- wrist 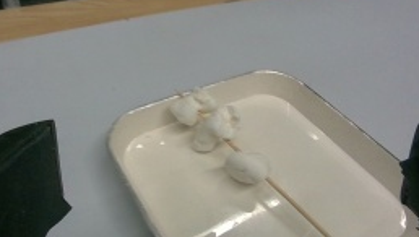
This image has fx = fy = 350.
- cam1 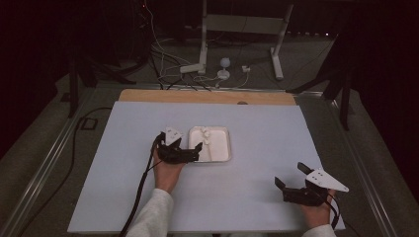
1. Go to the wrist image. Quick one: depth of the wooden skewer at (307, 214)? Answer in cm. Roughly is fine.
Around 20cm.
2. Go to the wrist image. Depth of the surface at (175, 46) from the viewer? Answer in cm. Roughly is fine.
That's 31cm.
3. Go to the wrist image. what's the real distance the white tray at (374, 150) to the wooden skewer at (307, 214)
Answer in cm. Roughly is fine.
Straight line: 6cm.
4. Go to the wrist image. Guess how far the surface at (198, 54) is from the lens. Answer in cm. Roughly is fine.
The depth is 31cm.
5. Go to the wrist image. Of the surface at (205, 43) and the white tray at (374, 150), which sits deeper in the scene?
The surface at (205, 43), by depth.
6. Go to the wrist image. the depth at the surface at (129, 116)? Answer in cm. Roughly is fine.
It's 22cm away.
